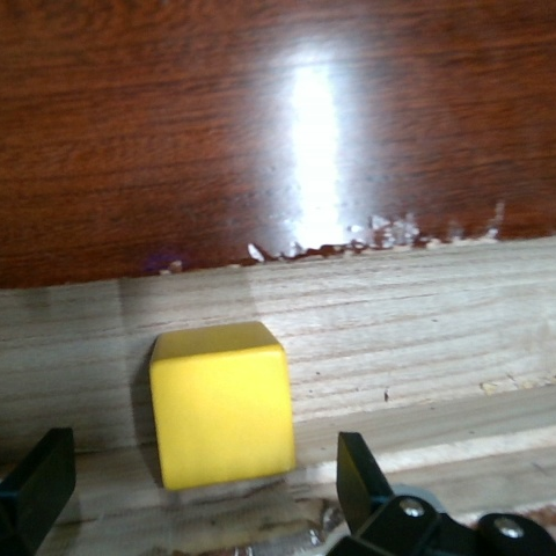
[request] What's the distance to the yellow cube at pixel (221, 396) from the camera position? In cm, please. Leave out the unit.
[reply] 15.7
